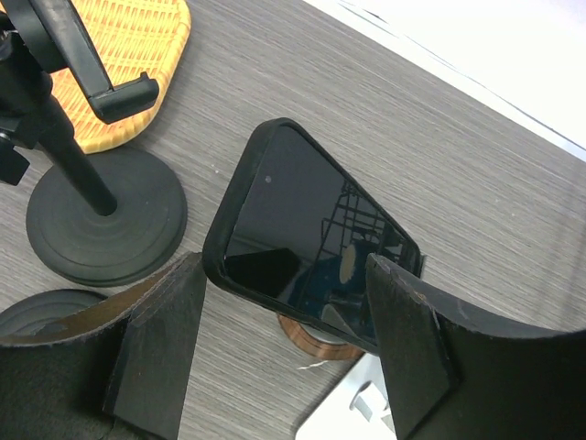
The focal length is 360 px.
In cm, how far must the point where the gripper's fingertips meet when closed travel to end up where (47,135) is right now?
11.8

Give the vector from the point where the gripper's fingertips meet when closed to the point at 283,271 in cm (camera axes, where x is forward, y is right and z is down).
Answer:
(-0.4, -0.1, 0.2)

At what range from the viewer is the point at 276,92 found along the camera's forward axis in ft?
1.133

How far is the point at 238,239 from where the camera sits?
131 millimetres

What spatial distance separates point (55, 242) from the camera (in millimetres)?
250

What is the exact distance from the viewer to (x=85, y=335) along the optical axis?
69mm

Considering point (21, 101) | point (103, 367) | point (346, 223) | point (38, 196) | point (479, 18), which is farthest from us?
point (479, 18)

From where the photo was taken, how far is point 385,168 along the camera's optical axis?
0.341 metres

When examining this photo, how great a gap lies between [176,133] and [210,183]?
0.182ft

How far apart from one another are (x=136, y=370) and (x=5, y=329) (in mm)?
207

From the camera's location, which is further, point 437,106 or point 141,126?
point 437,106

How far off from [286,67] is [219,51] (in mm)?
67

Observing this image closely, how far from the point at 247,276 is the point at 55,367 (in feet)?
0.268

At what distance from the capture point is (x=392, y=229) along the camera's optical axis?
19.6cm

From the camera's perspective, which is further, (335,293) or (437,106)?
(437,106)

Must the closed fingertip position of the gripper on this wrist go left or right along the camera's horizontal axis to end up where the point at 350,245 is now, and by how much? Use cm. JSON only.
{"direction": "right", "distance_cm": 3.0}

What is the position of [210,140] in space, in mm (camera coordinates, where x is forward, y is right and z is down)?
(314, -73, -71)

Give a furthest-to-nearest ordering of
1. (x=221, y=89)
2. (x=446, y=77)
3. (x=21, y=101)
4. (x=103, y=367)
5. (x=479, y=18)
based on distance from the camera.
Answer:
1. (x=446, y=77)
2. (x=479, y=18)
3. (x=221, y=89)
4. (x=21, y=101)
5. (x=103, y=367)

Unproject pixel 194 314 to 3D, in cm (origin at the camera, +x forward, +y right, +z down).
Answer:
(13.3, -3.7, 3.4)

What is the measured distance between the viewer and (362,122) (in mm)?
353

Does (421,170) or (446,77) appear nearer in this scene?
(421,170)

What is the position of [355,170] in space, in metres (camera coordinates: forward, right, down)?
(0.334, 0.057, -0.048)

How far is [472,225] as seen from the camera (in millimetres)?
338

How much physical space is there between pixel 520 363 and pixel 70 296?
0.265m

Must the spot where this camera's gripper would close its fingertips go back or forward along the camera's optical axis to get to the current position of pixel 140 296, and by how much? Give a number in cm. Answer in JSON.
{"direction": "back", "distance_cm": 5.0}

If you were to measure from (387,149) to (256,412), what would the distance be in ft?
0.833

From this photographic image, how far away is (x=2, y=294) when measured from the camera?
9.67 inches
